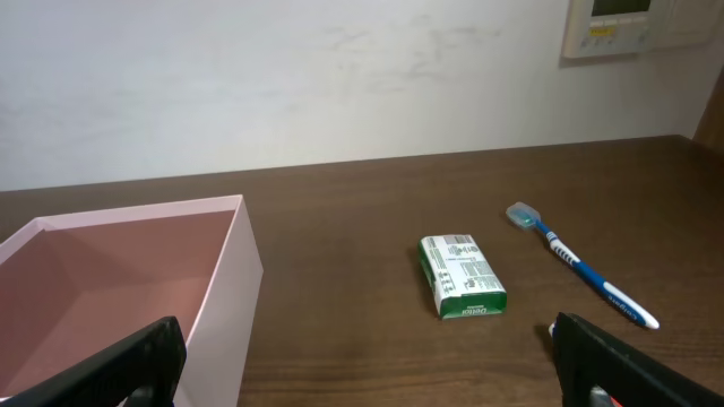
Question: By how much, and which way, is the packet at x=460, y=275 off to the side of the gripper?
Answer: Best guess: 8.8 centimeters to the right.

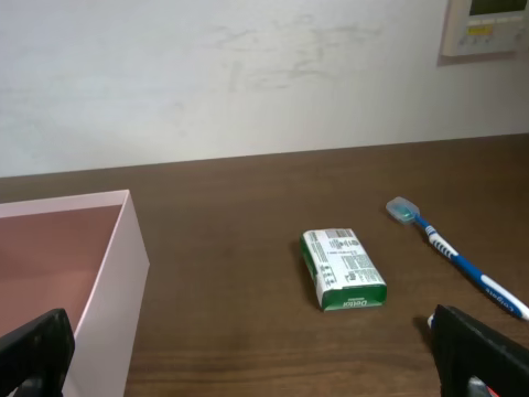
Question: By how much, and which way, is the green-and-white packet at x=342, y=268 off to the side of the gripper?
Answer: Best guess: 8.8 centimeters to the right.

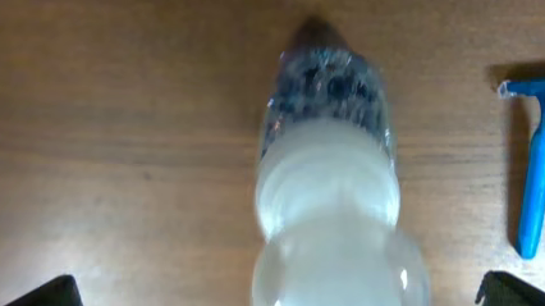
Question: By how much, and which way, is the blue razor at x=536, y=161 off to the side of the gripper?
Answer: Best guess: 13.8 centimeters to the right.

